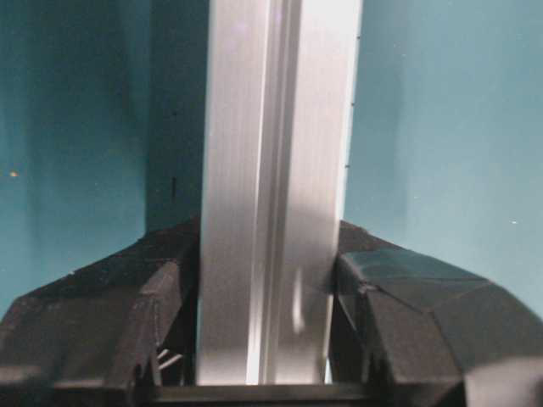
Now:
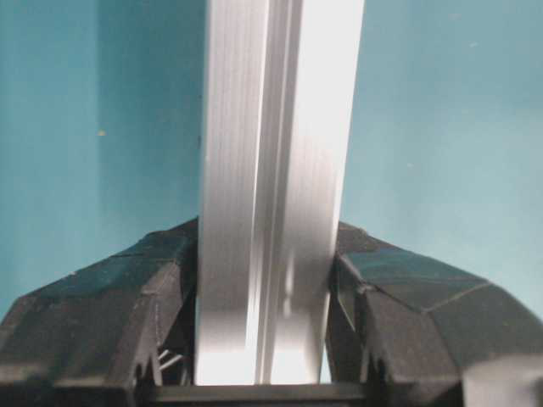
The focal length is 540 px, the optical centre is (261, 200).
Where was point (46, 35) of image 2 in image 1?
out of view
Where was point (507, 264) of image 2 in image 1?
out of view
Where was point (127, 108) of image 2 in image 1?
[40, 120]
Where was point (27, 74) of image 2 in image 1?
out of view
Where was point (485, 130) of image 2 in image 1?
out of view
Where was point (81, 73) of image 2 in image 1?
out of view
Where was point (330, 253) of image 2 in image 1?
moved
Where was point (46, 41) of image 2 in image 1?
out of view
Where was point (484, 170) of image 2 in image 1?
out of view
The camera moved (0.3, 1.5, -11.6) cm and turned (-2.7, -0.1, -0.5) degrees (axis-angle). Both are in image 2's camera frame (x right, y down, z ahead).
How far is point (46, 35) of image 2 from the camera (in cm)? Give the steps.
Match in image 1: out of view, so can't triangulate
Depth: about 25.9 cm
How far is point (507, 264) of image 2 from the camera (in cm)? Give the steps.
Match in image 1: out of view, so can't triangulate
Depth: about 29.9 cm
